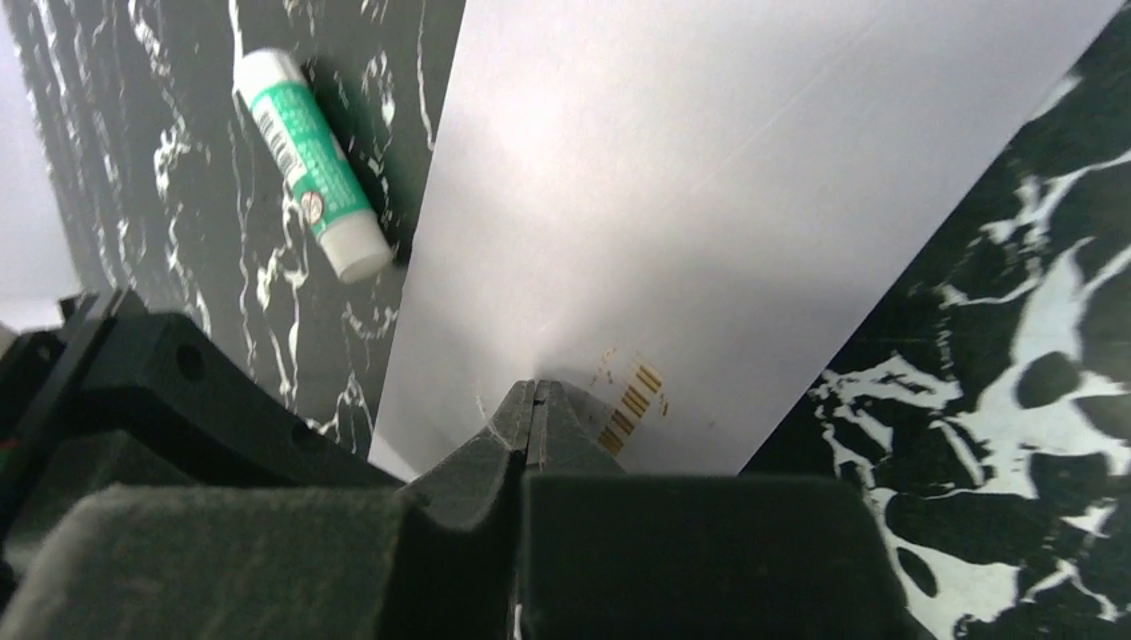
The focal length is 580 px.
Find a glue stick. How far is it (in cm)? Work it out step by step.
Pixel: (272, 87)
Endpoints: (254, 52), (371, 277)
Apparent span = sqrt((371 - 254)**2 + (277 - 52)**2) = 254 px
Real span ~ 7.5 cm
Depth = focal length * real span / apparent span = 580 * 7.5 / 254 = 17.1 cm
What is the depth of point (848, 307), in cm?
10.0
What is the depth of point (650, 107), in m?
0.113
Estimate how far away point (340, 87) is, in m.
0.178
